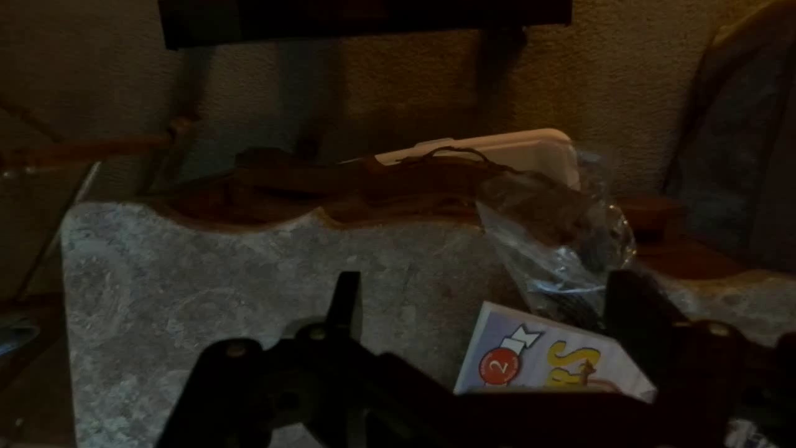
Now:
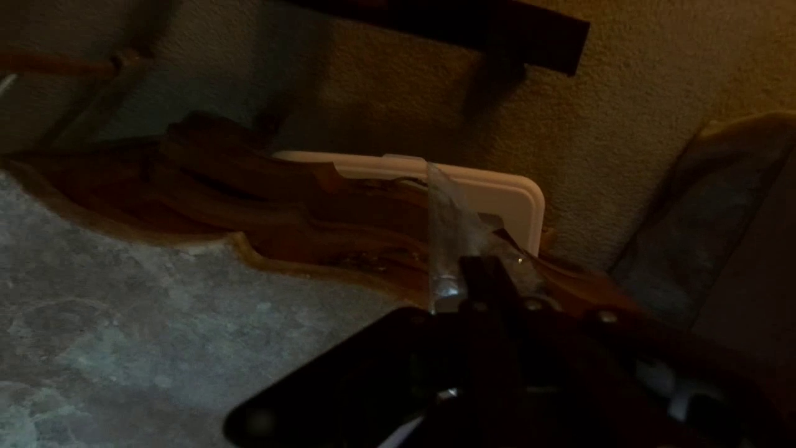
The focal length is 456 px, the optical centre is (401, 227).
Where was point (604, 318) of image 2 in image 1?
on the gripper
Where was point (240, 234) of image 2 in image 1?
[319, 207]
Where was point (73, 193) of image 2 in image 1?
[187, 212]
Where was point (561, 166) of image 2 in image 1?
[583, 112]
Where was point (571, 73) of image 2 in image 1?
[568, 23]
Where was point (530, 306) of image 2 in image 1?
on the gripper
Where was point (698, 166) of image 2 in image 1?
[718, 73]
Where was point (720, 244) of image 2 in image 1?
[758, 138]
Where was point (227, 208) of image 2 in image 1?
[299, 208]
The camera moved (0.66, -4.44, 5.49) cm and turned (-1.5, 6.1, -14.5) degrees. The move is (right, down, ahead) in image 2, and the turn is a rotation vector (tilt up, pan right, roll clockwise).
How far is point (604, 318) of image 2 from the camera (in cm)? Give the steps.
In image 1: it moves with the camera, so can't triangulate
Depth by eye ≈ 12.0 cm
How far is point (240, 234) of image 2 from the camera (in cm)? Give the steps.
In image 1: (319, 207)
Lens distortion: small
Corrected for the turn = (319, 207) rotated by (1.5, -6.1, 14.5) degrees = (277, 168)
Disparity in y = 168 - 234 = -66 px
Pixels from centre = 168 - 227 = -59 px
Depth = (focal length * move down - pixels from centre * move ahead) / disparity = (456 * (-4.44) - (-59) * 5.49) / (-66) = (-2024.64 - (-323.91)) / (-66) = -1700.73 / (-66) = 25.8 cm
